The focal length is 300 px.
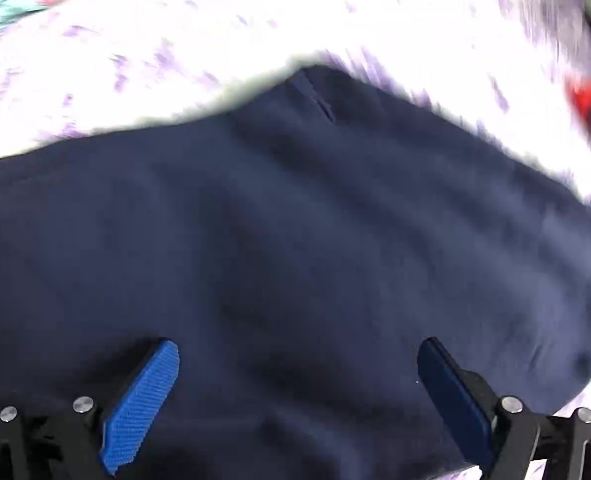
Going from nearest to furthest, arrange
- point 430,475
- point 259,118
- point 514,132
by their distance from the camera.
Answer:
point 430,475 → point 259,118 → point 514,132

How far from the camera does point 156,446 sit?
0.334 feet

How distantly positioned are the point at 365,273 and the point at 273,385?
2.60 inches

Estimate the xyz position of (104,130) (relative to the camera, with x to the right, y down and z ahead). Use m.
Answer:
(-0.124, -0.073, 0.162)

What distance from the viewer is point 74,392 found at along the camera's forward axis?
96 millimetres

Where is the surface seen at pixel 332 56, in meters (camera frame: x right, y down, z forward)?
(0.029, -0.148, 0.212)

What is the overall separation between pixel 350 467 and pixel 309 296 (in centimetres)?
8.4

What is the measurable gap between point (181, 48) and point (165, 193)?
5.85 inches

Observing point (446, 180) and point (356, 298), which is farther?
point (446, 180)

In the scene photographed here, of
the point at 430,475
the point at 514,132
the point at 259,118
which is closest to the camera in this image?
the point at 430,475

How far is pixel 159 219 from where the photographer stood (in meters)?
0.132

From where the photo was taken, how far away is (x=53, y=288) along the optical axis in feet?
0.367

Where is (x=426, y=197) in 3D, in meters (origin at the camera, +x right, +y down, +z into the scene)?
(0.074, -0.025, 0.160)

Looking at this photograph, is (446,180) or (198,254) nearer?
(198,254)

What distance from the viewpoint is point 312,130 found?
0.161 m

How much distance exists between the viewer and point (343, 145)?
0.161 m

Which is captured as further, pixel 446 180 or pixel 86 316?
pixel 446 180

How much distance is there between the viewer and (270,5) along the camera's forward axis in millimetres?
231

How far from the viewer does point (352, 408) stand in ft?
0.389

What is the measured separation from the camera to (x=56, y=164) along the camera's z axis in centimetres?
13.2

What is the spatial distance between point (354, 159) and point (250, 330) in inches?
4.02

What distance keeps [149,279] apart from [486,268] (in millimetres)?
179

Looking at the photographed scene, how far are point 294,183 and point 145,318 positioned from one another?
9.5 centimetres
